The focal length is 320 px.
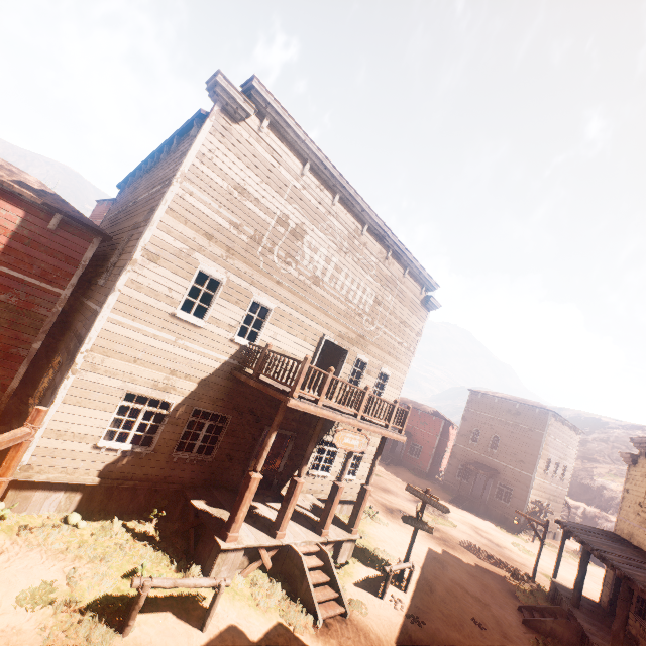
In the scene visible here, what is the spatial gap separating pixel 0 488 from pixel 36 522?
12.4 feet

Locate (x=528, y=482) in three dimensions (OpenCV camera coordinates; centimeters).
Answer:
(1823, 1420, 2867)

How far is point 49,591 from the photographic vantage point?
5945mm

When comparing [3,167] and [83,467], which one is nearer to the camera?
[83,467]

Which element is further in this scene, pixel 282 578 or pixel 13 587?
pixel 282 578

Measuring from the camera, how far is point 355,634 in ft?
27.0

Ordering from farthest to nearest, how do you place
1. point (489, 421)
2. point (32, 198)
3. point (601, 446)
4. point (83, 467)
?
1. point (601, 446)
2. point (489, 421)
3. point (32, 198)
4. point (83, 467)

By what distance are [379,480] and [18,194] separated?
27.1 metres

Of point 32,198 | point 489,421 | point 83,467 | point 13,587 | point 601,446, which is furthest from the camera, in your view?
point 601,446

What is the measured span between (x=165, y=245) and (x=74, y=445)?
18.1 ft

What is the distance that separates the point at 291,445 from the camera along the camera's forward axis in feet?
41.7

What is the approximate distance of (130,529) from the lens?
854 centimetres

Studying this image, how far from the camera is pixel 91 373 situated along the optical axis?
803cm

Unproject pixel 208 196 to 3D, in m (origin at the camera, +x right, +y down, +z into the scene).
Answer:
(-3.31, -3.66, 9.34)

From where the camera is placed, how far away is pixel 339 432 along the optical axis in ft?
31.4

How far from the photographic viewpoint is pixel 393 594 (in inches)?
423

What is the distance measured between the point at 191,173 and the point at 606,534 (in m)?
22.6

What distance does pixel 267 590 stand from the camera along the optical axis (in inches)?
328

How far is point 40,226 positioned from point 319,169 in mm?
8753

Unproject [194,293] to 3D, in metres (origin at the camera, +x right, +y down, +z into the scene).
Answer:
(-3.97, -0.92, 9.95)

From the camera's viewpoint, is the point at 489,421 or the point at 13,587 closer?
the point at 13,587

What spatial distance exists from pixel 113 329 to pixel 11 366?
12.5 ft

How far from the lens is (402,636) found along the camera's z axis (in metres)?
8.86
